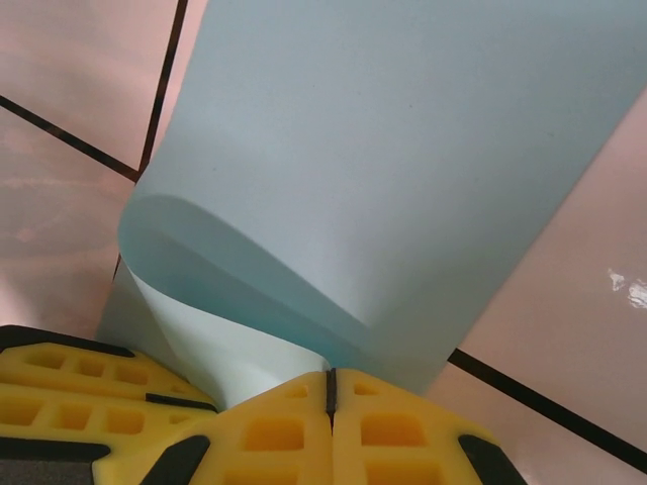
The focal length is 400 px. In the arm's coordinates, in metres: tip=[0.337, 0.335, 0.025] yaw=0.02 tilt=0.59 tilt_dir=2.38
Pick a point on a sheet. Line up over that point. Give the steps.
Sheet: pixel (404, 172)
Spot straight below the gripper: (352, 374)
Offset right in the picture ≈ 0.014 m
Offset up in the picture ≈ 0.052 m
Picture right, in the arm's axes = (cos(yaw), sin(yaw)) = (cos(0.02), sin(0.02)) = (1.000, 0.020)
Picture up, in the arm's axes = (-sin(yaw), cos(yaw)) = (-0.020, 1.000)
Move = offset right × picture right + offset up × picture up = 0.014 × (1.000, 0.020) + 0.052 × (-0.020, 1.000) = (0.013, 0.052) m
New position = tip + move = (0.337, 0.335) + (0.013, 0.052) = (0.350, 0.387) m
Distance to move = √(0.013² + 0.052²) = 0.054 m
Lined up before the move (within 0.02 m)? 0.054 ≥ 0.02, so no
